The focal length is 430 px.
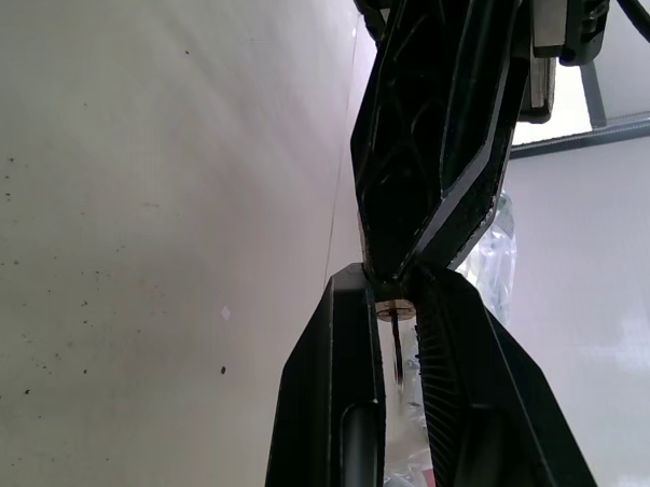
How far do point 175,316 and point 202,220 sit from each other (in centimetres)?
4.8

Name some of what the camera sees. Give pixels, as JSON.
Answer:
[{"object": "thin silvery key", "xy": [397, 346]}]

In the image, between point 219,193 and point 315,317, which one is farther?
point 219,193

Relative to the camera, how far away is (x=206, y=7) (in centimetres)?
23.0

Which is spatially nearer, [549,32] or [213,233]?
[549,32]

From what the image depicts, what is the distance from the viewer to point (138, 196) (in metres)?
0.164

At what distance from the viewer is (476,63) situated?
3.41 inches

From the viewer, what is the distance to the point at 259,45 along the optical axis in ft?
0.923

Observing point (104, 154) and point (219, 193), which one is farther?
point (219, 193)

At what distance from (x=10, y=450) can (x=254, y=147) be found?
0.189m

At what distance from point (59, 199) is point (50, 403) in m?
0.062

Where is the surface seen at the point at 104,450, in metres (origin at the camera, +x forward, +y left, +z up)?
(0.133, 0.071, -0.067)

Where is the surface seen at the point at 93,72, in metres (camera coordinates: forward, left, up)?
(0.152, 0.084, 0.062)

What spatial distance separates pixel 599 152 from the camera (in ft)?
2.968

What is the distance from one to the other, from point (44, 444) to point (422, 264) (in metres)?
0.116

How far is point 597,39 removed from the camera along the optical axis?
0.112m

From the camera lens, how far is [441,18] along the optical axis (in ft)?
0.285

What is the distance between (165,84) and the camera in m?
0.189
